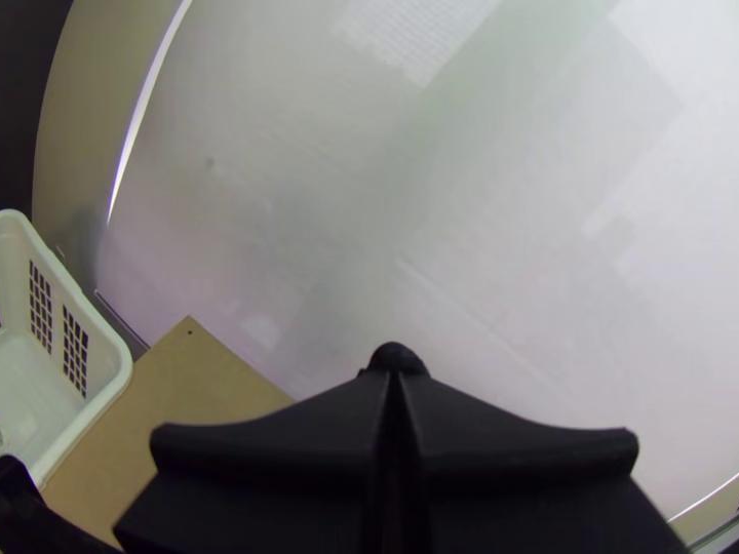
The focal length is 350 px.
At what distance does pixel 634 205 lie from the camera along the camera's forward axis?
15.68 inches

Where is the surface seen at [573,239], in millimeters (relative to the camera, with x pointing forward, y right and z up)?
(447, 292, 55)

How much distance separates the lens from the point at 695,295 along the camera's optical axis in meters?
0.410

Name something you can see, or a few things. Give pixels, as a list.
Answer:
- dark knob (396, 359)

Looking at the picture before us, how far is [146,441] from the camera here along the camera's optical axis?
338 millimetres

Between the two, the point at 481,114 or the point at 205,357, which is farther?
the point at 205,357

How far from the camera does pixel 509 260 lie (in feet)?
1.595

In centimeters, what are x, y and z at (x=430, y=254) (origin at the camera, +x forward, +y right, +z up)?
(51.5, 9.0, 3.3)

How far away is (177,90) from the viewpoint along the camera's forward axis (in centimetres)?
51.1

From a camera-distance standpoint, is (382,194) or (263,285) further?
(263,285)

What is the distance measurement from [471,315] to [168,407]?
0.465m

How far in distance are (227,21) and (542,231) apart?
0.604 m

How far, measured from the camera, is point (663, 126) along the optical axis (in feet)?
1.107

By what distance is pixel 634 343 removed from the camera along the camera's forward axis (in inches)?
18.77

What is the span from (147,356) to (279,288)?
10.32 inches

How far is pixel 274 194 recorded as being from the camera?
541 mm

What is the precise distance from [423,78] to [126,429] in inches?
23.23

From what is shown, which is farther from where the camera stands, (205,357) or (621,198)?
(205,357)
